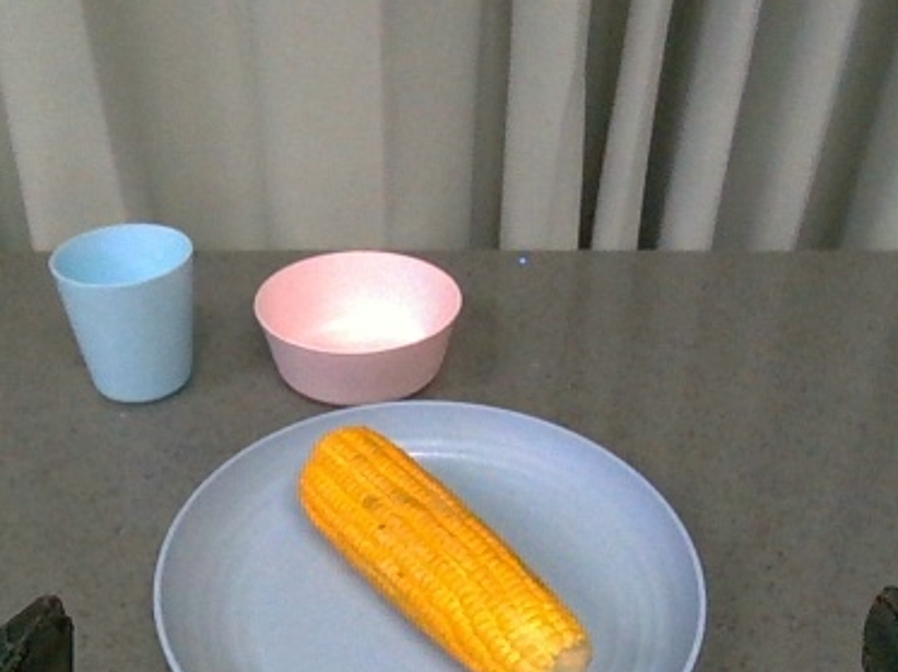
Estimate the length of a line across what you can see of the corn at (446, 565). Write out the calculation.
Real size ≈ 4.7 cm
Edges: (402, 612), (485, 524)
Apparent size = √((485 - 402)² + (612 - 524)²) = 121 px
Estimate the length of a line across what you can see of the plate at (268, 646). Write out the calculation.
Real size ≈ 21.6 cm
Edges: (155, 604), (709, 604)
Apparent size = 709 - 155 = 554 px
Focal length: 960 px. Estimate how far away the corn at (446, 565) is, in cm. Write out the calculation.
Distance = focal length · real size / apparent size = 960 · 4.7 / 121 = 37.3 cm
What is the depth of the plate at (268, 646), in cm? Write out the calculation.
Distance = focal length · real size / apparent size = 960 · 21.6 / 554 = 37.4 cm
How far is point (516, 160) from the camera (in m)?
0.680
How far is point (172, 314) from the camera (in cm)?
52.3
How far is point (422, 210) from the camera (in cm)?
70.7
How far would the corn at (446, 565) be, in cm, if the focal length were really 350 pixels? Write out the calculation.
Distance = focal length · real size / apparent size = 350 · 4.7 / 121 = 13.6 cm
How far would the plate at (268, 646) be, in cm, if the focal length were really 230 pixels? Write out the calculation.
Distance = focal length · real size / apparent size = 230 · 21.6 / 554 = 9.0 cm
